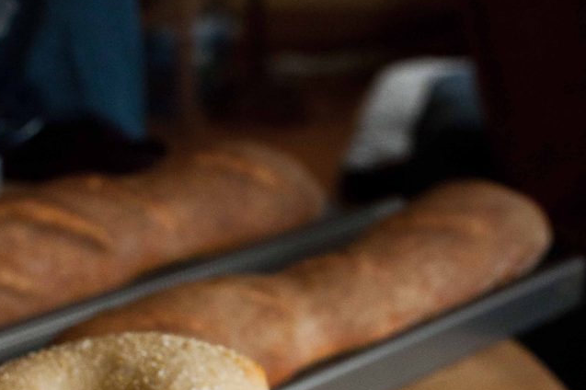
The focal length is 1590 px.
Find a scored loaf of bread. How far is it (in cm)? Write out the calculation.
Pixel: (353, 282)
Edge pixels: (66, 335), (545, 225)
Apparent size = √((545 − 66)² + (335 − 225)²) = 491 px
Physical size ≈ 22.5 cm
Depth = focal length × physical size ÷ apparent size = 1590 × 22.5 ÷ 491 = 72.9 cm
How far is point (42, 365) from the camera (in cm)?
56.2
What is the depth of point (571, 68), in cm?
94.8
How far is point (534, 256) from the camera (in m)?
0.780
